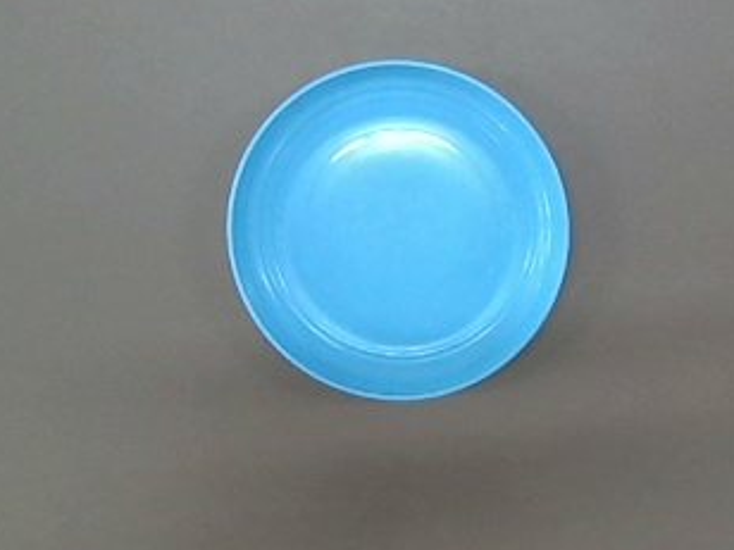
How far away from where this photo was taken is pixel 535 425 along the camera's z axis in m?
0.571

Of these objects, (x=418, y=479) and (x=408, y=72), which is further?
(x=418, y=479)

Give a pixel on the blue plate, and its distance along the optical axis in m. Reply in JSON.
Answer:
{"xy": [401, 232], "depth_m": 0.553}

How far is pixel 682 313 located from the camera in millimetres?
553

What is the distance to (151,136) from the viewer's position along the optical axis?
0.565 metres

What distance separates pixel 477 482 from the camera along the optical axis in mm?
579

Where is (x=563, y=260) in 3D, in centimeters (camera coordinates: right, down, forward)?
(11.4, -0.8, 52.8)

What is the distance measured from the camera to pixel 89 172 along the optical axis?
1.874ft

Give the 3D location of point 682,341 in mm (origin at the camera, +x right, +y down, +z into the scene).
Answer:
(196, 41, 556)

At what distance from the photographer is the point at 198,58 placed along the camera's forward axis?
1.824 feet

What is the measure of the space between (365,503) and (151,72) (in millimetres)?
294

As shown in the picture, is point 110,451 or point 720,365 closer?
point 720,365

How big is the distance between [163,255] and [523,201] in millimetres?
220

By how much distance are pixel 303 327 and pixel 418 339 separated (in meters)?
0.069

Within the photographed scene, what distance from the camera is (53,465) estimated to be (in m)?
0.600

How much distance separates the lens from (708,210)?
0.543 metres

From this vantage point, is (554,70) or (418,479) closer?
(554,70)
